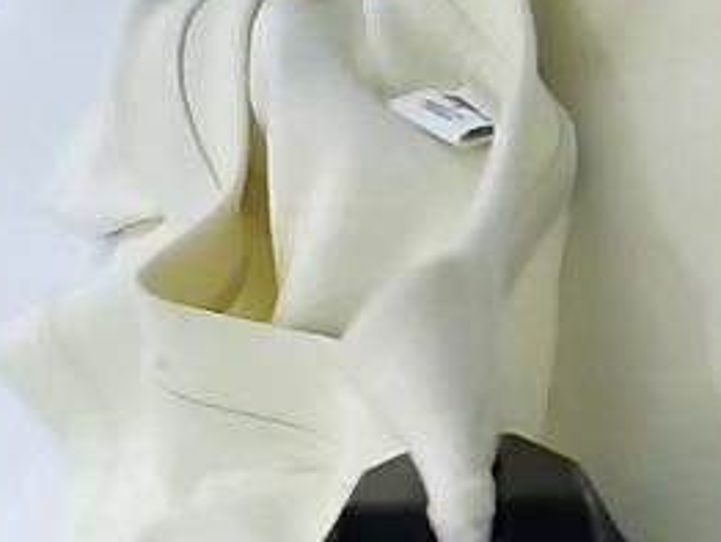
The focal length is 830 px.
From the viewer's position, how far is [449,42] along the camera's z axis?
15.5 cm

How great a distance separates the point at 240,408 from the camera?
146 millimetres

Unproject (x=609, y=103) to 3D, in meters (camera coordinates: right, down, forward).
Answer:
(0.042, -0.028, 0.143)

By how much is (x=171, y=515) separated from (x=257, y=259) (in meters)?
0.048

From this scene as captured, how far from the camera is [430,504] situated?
2.74 inches

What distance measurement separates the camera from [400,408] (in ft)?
0.265

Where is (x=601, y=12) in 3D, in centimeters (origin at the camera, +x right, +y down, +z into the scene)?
(4.3, -4.5, 15.3)

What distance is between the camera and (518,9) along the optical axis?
0.145 metres

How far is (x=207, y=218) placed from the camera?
16.6 centimetres

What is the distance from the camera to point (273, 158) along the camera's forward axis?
15.2 cm

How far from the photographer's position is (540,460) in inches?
2.76

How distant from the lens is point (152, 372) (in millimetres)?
160

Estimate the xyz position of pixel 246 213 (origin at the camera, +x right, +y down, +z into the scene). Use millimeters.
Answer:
(-20, -9, 163)
